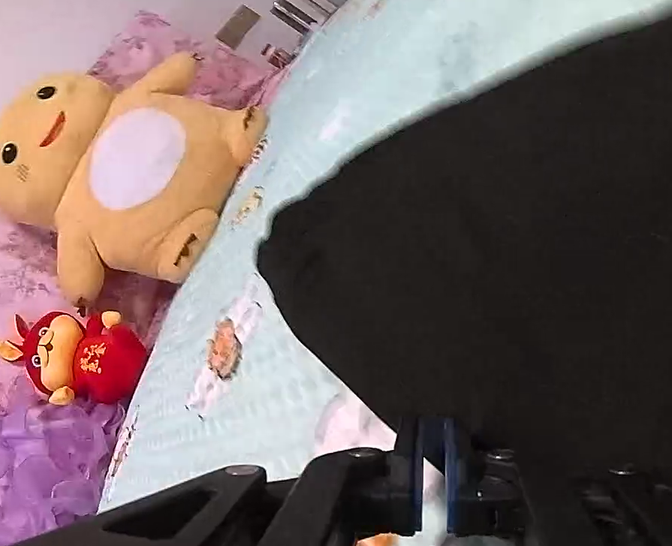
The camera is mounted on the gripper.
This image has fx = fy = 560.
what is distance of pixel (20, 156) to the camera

41.6 in

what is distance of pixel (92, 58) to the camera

62.1 in

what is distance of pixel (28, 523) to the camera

26.8 in

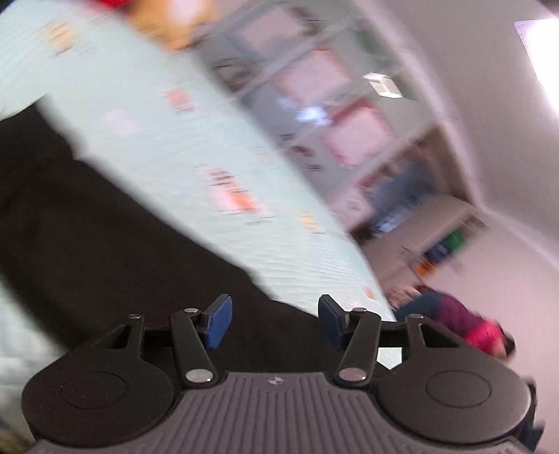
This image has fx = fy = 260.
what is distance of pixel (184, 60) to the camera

38.2 in

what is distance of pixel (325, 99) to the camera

88.4 in

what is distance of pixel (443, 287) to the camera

91.8 in

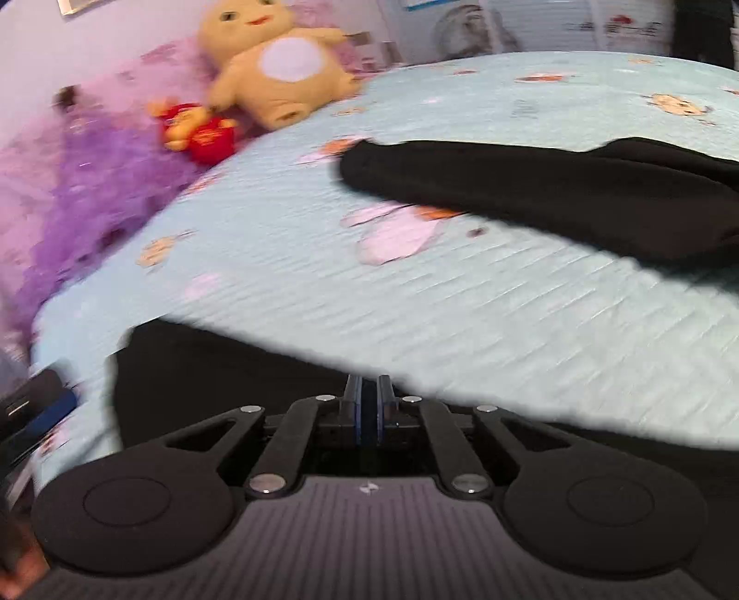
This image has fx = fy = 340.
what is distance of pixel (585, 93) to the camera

17.0 in

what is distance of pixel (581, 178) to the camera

8.7 in

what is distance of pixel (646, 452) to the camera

3.8 in

